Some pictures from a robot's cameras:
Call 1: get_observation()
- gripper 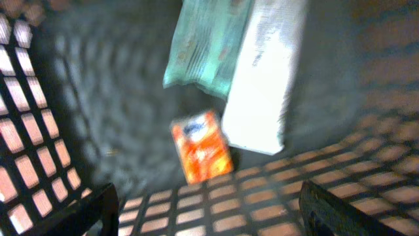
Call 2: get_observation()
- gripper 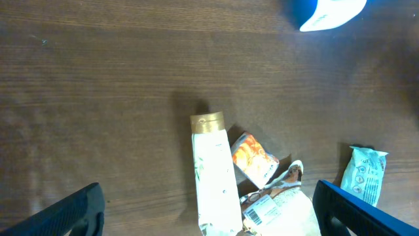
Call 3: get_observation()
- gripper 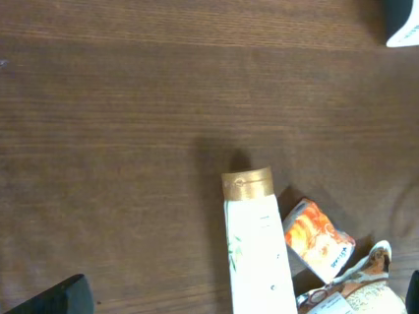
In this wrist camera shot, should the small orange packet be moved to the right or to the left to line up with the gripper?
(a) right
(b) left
b
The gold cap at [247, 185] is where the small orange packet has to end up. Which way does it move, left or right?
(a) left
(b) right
a
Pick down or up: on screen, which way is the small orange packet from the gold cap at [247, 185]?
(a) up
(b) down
b
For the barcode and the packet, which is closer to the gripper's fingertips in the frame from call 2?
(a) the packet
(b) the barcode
b
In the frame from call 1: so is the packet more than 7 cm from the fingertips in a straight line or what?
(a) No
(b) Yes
b
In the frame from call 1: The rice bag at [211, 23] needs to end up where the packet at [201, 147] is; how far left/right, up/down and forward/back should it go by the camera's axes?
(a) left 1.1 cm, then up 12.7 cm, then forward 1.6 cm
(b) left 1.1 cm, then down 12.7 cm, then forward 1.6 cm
b
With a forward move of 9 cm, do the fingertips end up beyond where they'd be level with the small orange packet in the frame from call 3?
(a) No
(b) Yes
a
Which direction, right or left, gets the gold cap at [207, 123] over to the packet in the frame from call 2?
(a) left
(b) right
b
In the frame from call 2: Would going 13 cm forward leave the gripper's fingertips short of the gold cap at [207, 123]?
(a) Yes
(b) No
a
